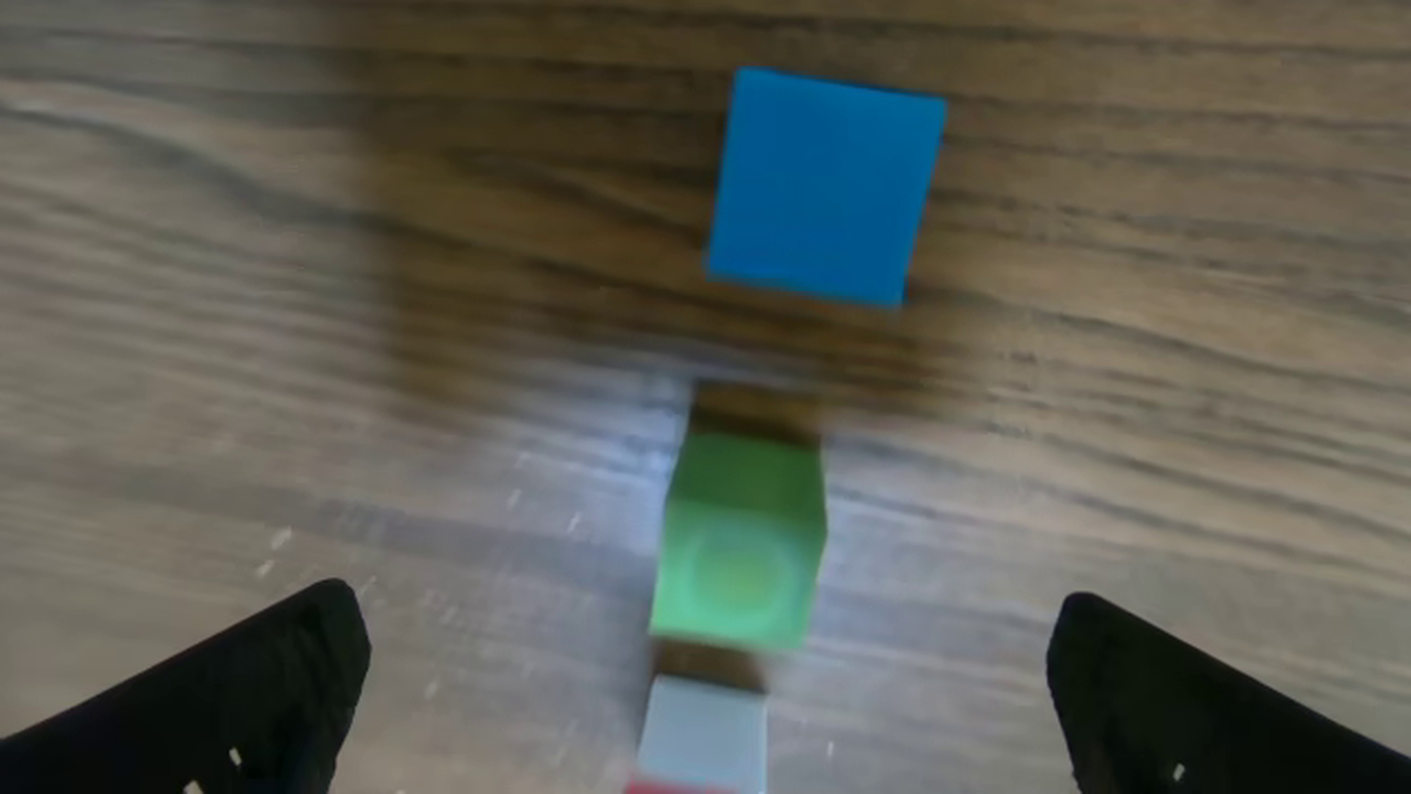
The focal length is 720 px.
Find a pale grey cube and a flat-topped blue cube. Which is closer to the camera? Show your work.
Pale grey cube: pixel (706, 735), depth ≈ 14.7 cm
Flat-topped blue cube: pixel (827, 181), depth ≈ 9.1 cm
Comparison: 9.1 < 14.7
Answer: flat-topped blue cube
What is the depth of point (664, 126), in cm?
11.5
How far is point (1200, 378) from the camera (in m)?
0.12
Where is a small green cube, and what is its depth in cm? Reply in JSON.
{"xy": [744, 541], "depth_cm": 11.2}
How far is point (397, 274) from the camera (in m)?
0.13
